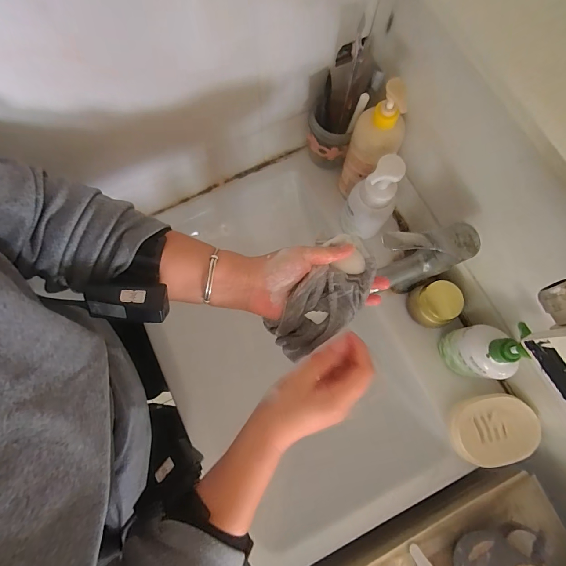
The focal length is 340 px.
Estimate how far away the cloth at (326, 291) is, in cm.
37.8
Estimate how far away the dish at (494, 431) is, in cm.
48.9
